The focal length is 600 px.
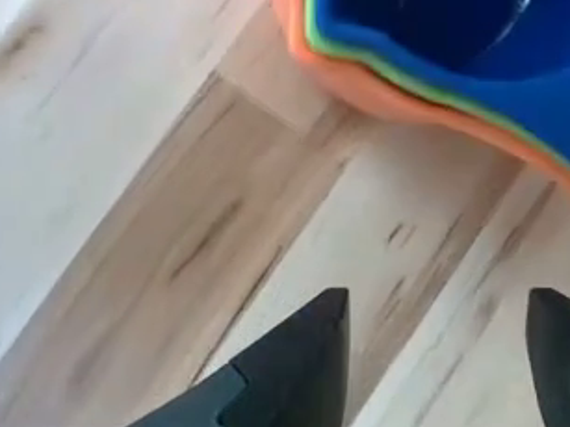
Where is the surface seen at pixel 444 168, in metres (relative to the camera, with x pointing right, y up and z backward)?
(0.047, 0.013, -0.172)

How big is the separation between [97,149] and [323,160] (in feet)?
0.19

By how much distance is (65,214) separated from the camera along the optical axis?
0.17m

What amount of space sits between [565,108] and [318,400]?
0.07 meters

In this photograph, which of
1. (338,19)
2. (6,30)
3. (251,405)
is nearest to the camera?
(251,405)

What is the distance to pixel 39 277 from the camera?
0.17 metres

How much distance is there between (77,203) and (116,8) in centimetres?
5.1

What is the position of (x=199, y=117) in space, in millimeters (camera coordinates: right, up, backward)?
(-22, 25, -166)

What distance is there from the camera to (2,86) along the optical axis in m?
0.16

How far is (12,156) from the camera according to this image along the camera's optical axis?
0.535 feet

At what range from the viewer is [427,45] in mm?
160

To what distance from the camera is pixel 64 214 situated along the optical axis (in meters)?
0.17

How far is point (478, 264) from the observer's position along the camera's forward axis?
0.17m

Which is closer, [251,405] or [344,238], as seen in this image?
[251,405]

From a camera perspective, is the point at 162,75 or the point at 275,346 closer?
the point at 275,346

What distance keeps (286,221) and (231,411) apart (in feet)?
0.35

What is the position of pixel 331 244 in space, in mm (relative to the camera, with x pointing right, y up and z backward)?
(14, -9, -171)

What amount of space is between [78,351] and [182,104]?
0.229 feet

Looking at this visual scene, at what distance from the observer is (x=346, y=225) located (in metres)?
0.17

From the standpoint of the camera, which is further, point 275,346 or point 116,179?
point 116,179

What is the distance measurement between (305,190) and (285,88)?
0.03m

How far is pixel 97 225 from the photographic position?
0.17m

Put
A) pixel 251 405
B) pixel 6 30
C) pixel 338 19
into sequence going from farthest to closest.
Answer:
pixel 6 30, pixel 338 19, pixel 251 405
